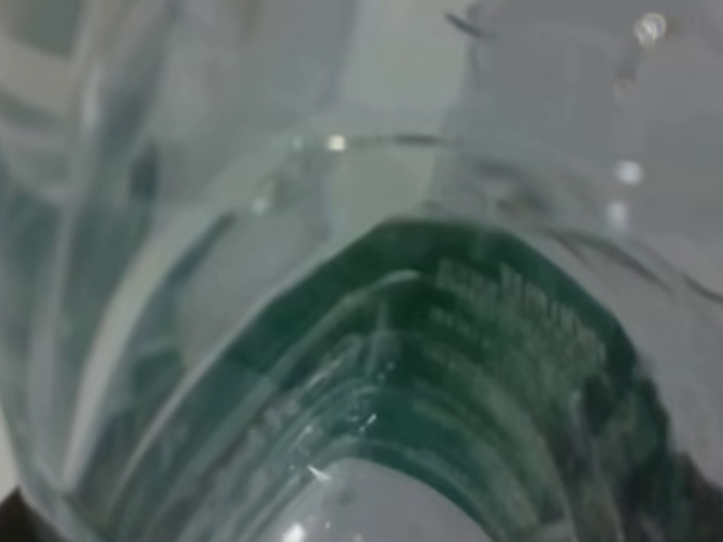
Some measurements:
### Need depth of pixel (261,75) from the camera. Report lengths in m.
0.287

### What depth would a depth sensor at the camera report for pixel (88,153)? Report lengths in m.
0.280

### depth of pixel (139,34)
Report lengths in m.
0.282

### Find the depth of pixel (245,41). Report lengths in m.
0.286

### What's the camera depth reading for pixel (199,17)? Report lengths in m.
0.284

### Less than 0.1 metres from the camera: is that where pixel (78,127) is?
Nope

